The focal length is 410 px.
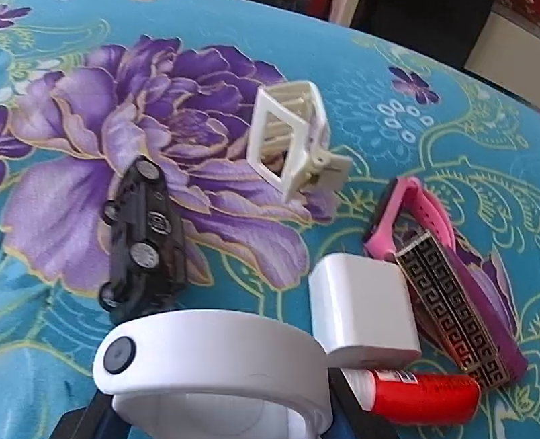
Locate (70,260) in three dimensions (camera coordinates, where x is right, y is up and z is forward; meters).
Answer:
(-0.084, -0.016, 0.160)

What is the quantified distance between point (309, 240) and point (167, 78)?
14.3cm

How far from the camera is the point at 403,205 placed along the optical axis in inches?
8.82

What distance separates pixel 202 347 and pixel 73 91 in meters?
0.206

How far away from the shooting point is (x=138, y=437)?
0.123 metres

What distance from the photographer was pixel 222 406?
108mm

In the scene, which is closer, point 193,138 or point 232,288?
point 232,288

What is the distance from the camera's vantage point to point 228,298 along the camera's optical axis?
16.6cm

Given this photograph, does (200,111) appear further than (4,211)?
Yes

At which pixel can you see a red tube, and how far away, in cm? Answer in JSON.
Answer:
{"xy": [428, 396], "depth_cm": 13.9}

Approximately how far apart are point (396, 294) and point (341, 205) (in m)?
0.067

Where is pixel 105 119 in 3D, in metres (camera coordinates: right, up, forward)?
(-0.091, 0.058, 0.215)

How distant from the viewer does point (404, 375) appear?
0.145 metres

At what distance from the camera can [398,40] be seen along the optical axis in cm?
112.5

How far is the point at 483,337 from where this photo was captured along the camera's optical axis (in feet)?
0.521

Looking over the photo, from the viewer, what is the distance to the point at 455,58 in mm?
1118

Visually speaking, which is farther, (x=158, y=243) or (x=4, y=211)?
(x=4, y=211)

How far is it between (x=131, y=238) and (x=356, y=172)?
13.6cm
